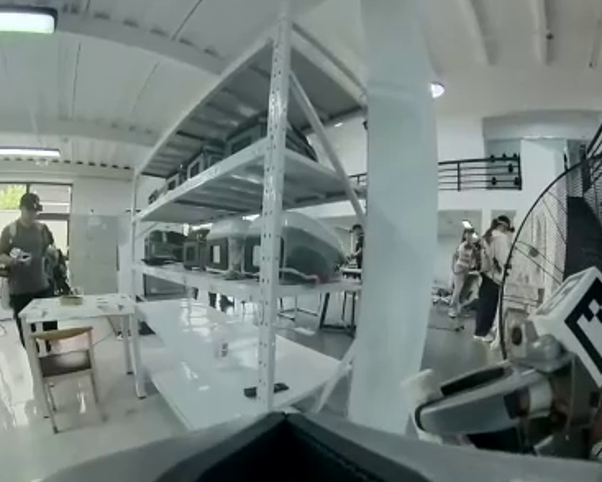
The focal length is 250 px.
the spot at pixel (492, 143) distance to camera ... 5.94 m
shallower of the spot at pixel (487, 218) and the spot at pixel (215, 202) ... The spot at pixel (215, 202)
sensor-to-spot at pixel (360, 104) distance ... 1.11 m
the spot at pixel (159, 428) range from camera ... 1.15 m
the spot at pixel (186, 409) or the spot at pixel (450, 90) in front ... The spot at pixel (186, 409)
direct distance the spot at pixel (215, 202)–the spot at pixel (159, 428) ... 1.50 m
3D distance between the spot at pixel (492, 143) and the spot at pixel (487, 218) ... 2.55 m
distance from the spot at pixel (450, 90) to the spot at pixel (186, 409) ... 7.89 m
